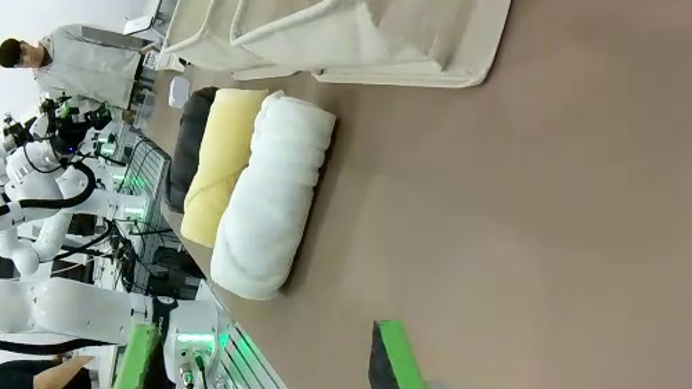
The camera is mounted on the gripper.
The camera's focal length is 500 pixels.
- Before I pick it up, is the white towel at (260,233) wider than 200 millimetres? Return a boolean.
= false
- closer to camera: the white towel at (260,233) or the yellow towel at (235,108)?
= white towel
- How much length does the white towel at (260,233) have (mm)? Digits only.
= 206
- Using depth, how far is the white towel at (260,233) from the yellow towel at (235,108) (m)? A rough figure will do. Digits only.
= 0.22
